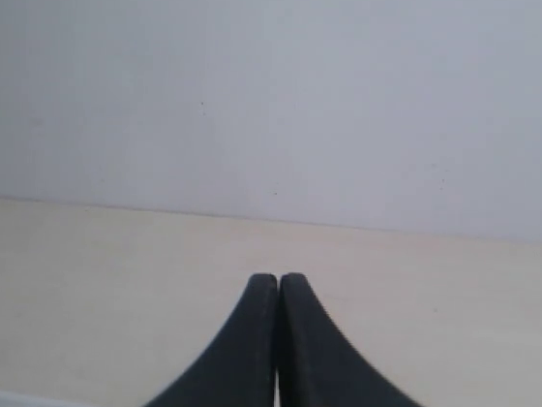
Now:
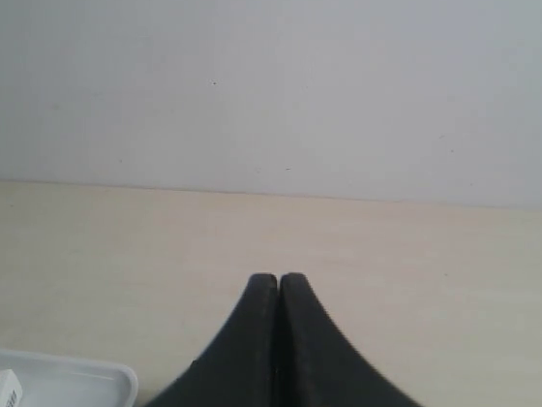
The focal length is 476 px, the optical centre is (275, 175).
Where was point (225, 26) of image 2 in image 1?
[214, 49]
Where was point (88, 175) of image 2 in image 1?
[68, 195]
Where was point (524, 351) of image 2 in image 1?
[514, 396]
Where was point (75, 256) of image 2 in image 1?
[51, 282]
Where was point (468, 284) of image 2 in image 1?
[458, 321]
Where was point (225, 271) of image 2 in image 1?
[207, 302]
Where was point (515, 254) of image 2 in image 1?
[505, 290]
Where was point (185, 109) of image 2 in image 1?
[171, 131]
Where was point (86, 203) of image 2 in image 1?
[65, 225]
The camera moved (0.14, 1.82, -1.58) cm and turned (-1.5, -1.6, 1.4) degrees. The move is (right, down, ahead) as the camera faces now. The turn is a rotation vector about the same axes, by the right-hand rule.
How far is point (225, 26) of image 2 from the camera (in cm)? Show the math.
In image 1: (214, 49)
Lens distortion: small
Corrected for the turn = (214, 49) rotated by (1.5, 1.6, -1.4) degrees = (224, 37)
Shift in y = 37 - 26 = 11 px
Pixels from centre = 37 - 175 = -138 px
Depth = (focal length · move down - pixels from centre · move ahead) / shift = (476 · 1.82 - (-138) · (-1.58)) / 11 = (866.32 - 218.04) / 11 = 648.28 / 11 = 58.9 cm
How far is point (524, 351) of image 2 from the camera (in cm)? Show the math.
In image 1: (514, 396)
Lens distortion: small
Corrected for the turn = (514, 396) rotated by (1.5, 1.6, -1.4) degrees = (533, 378)
Shift in y = 378 - 351 = 27 px
Pixels from centre = 378 - 175 = 203 px
Depth = (focal length · move down - pixels from centre · move ahead) / shift = (476 · 1.82 - 203 · (-1.58)) / 27 = (866.32 - (-320.74)) / 27 = 1187.06 / 27 = 44.0 cm
